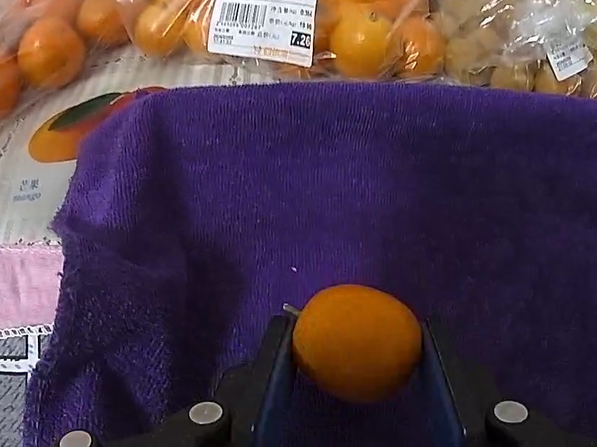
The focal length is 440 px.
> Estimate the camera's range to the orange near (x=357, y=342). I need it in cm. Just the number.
10.0
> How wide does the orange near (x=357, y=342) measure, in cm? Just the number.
3.1
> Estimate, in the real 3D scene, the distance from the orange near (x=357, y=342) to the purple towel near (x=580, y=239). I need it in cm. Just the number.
11.8
